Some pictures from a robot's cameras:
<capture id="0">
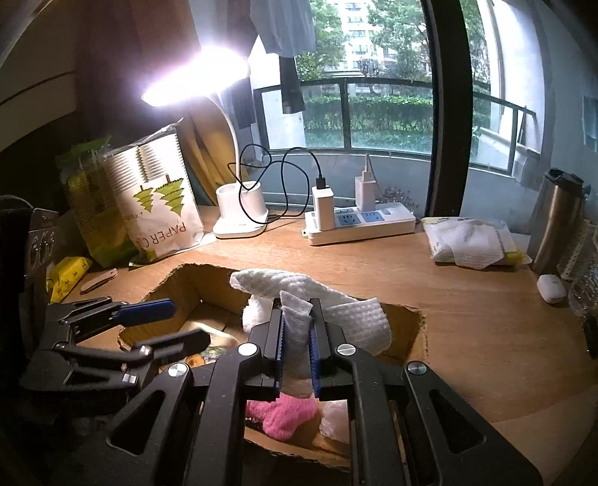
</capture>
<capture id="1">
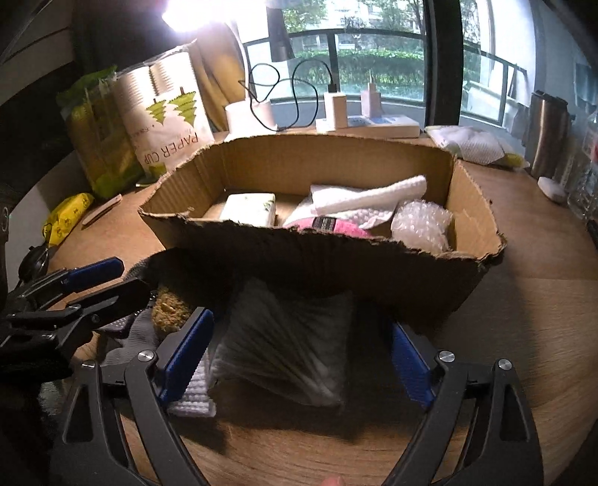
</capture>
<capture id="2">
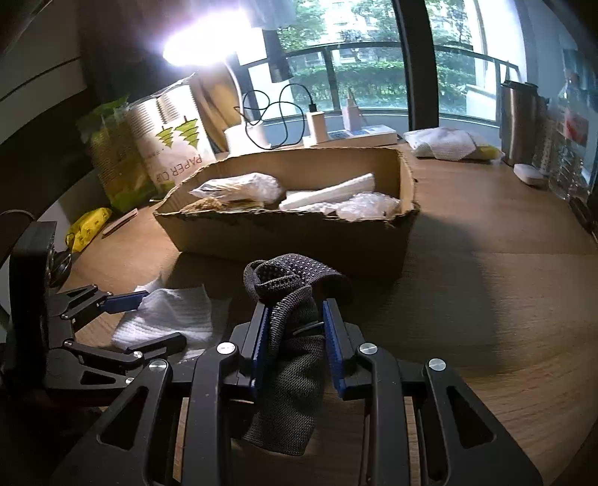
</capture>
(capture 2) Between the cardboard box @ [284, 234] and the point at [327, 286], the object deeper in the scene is the cardboard box @ [284, 234].
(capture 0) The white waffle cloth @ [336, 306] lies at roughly 129 mm from the camera.
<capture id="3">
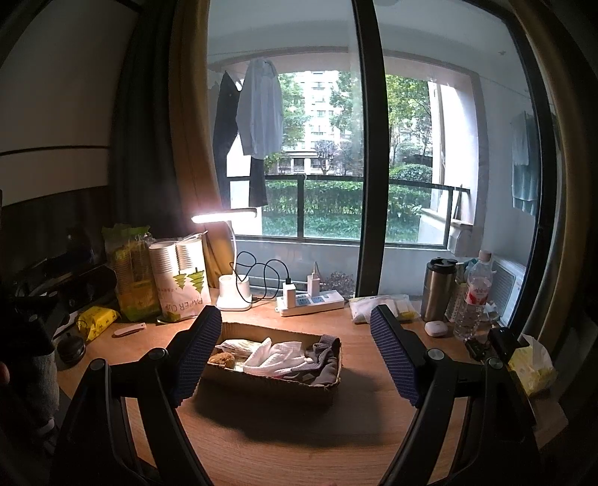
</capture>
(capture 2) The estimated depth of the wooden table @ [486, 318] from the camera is 125 mm.
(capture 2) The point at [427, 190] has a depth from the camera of 260 mm.
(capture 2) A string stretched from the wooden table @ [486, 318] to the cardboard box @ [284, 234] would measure 174 mm.
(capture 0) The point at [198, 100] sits 346 mm from the camera.
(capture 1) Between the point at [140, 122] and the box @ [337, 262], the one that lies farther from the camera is the point at [140, 122].
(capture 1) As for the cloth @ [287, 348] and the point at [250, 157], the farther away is the point at [250, 157].
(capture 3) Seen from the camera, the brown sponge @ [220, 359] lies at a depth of 354 mm.
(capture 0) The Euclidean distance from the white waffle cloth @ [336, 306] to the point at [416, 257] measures 241 mm.
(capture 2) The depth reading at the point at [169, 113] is 344 mm.
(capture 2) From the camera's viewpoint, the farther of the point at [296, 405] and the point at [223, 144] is the point at [223, 144].
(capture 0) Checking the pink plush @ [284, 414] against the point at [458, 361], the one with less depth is the pink plush @ [284, 414].
